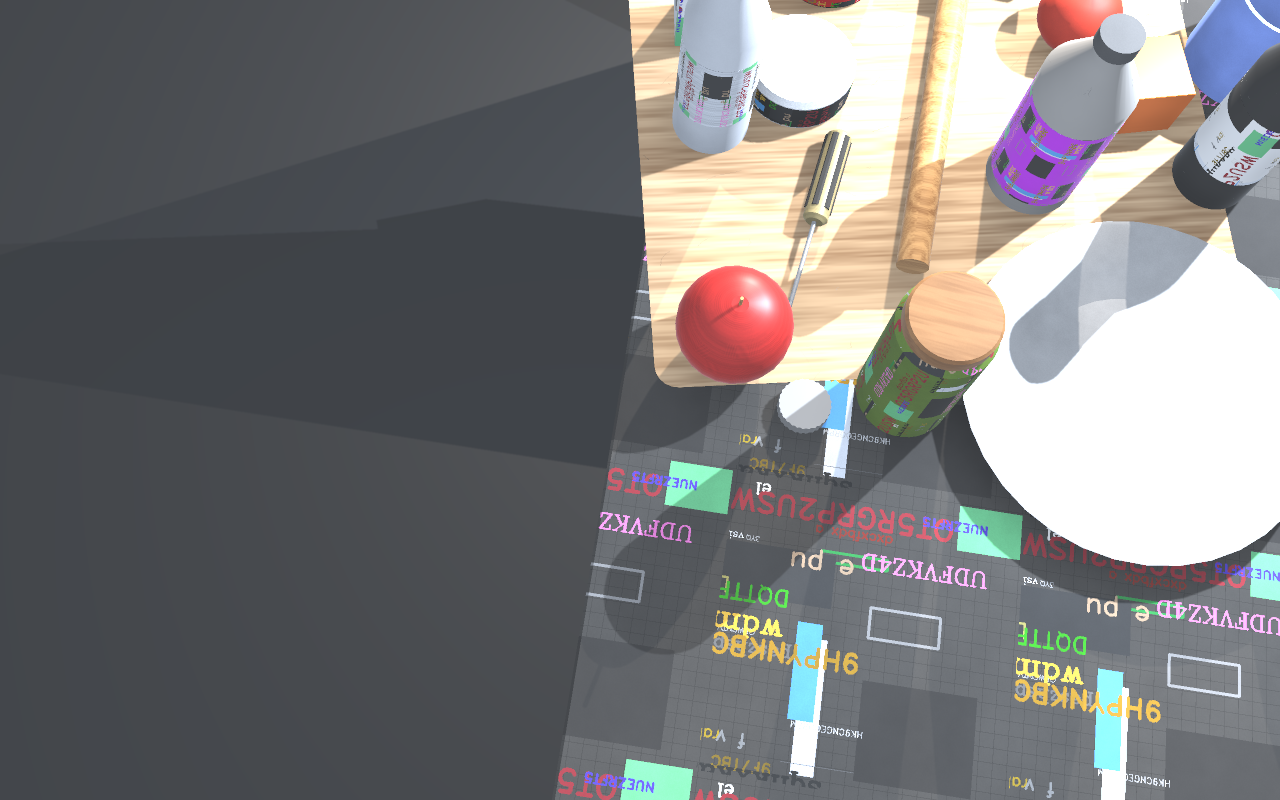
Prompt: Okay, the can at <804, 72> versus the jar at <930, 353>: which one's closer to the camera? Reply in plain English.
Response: The jar is nearer.

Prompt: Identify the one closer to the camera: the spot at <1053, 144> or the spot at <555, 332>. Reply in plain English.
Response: The nearer one is the spot at <1053, 144>.

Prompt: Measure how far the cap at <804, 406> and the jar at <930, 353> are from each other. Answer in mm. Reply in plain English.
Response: They're about 152 mm apart.

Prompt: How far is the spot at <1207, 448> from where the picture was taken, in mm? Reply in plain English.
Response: About 967 mm from the camera.

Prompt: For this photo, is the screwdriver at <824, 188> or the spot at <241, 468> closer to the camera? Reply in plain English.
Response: The screwdriver at <824, 188> is closer to the camera.

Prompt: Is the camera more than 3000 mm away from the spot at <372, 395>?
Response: No.

